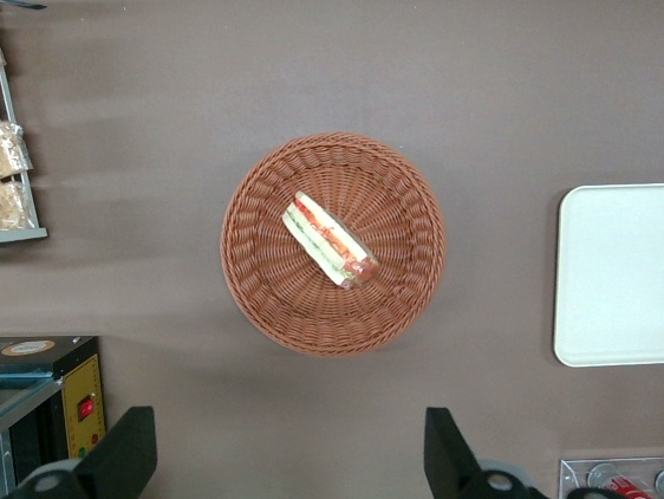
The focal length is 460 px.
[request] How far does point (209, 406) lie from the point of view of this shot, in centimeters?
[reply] ~64.7 centimeters
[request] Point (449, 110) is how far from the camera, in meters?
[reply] ~0.608 meters
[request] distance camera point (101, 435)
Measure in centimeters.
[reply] ~65.9 centimeters
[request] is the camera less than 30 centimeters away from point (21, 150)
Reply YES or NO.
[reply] NO
